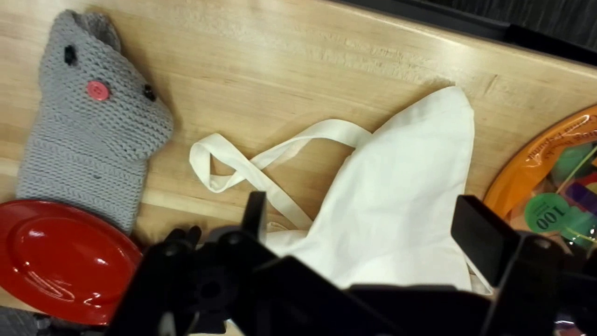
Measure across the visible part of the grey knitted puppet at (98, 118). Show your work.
True size ≈ 13.4 cm
Opposite edges: (41, 100), (166, 141)
Size in pixels = √((166 - 41)² + (141 - 100)²) = 132 px
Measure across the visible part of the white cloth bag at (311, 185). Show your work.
True size ≈ 29.6 cm
Opposite edges: (205, 184), (463, 188)
Size in pixels = √((463 - 205)² + (188 - 184)²) = 258 px
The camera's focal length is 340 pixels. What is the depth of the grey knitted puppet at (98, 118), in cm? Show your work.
Depth = focal length · true size / size in pixels = 340 · 13.4 / 132 = 34.5 cm
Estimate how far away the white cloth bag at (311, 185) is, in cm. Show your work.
Depth = focal length · true size / size in pixels = 340 · 29.6 / 258 = 39.0 cm
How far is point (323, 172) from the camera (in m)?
0.408
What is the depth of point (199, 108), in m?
0.373
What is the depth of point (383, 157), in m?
0.345
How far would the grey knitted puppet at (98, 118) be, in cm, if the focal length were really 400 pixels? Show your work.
Depth = focal length · true size / size in pixels = 400 · 13.4 / 132 = 40.6 cm
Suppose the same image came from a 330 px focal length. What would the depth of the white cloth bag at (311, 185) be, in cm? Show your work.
Depth = focal length · true size / size in pixels = 330 · 29.6 / 258 = 37.9 cm
